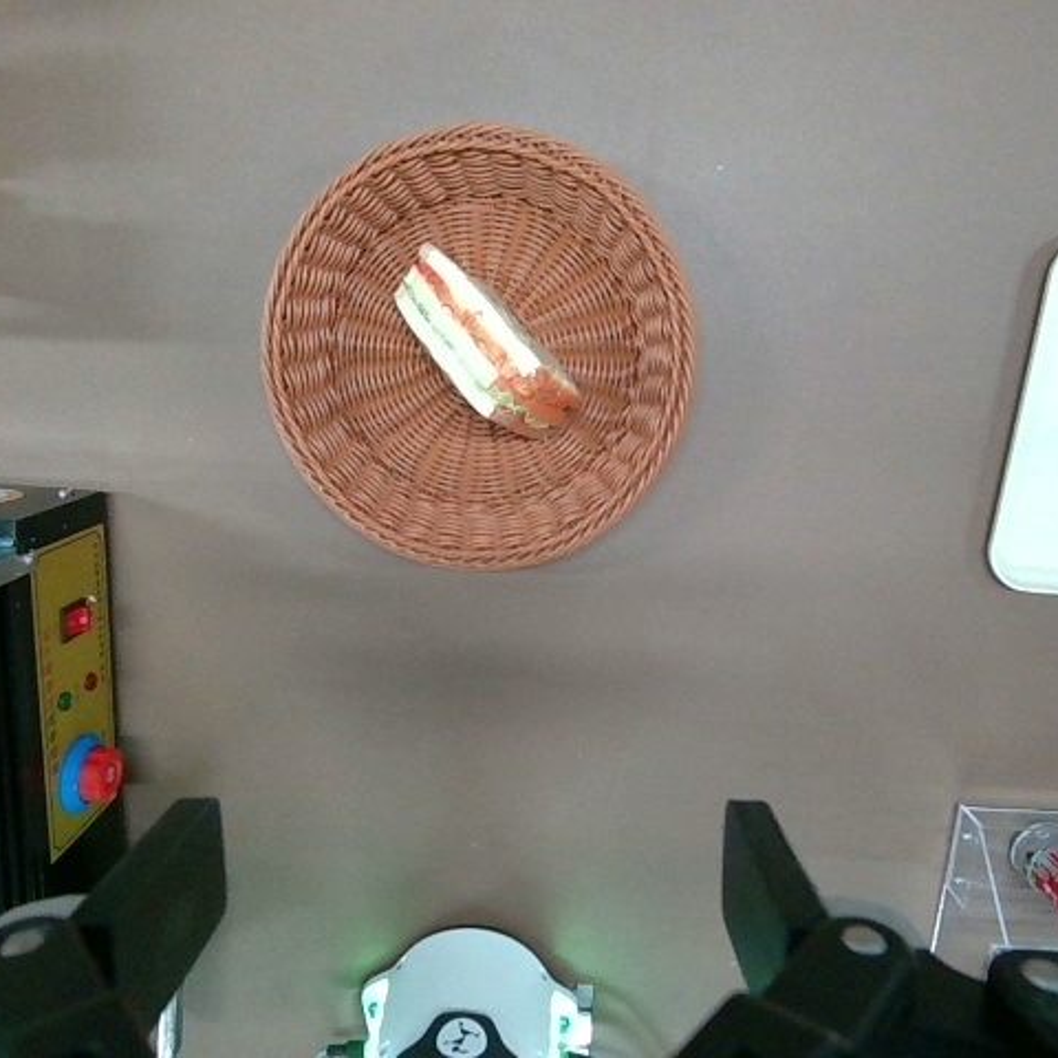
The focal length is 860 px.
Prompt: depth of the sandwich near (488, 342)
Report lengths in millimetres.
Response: 518 mm

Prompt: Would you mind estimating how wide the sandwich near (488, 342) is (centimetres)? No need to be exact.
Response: 5 cm

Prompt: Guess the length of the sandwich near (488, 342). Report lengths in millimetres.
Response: 146 mm

